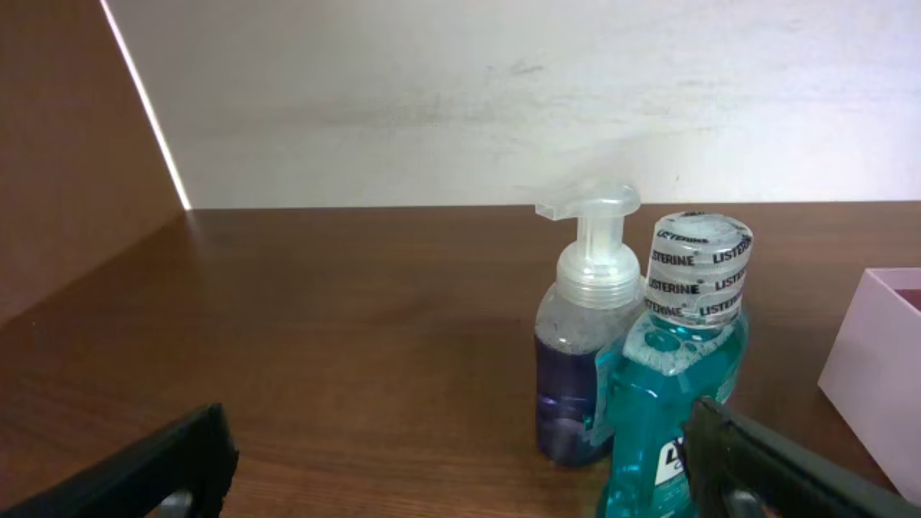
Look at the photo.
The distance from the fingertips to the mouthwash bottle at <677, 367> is 10.1 cm.
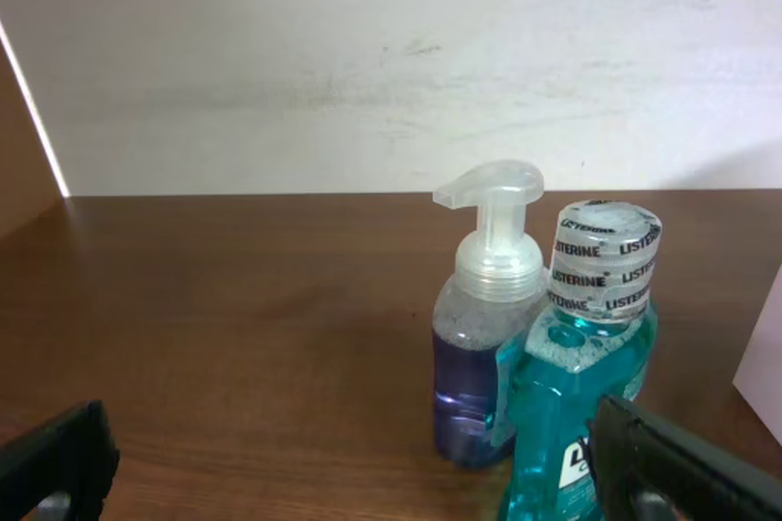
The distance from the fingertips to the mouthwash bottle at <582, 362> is 10.1 cm.
